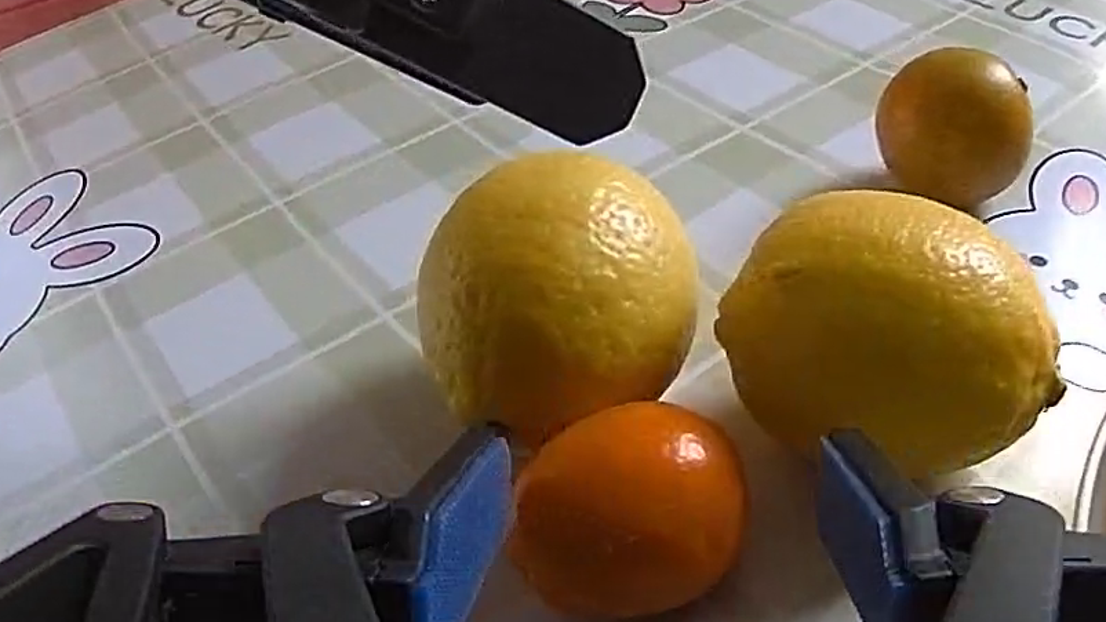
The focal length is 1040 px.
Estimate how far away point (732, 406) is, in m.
0.22
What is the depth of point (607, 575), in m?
0.16
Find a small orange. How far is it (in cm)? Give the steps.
Pixel: (629, 516)
Endpoints: (626, 404), (626, 617)
Size in pixels = 617 − 404 = 213 px
True size ≈ 3.6 cm
Distance from the camera = focal length × true size ÷ size in pixels = 1040 × 3.6 ÷ 213 = 17.6 cm
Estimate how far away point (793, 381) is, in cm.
18.0
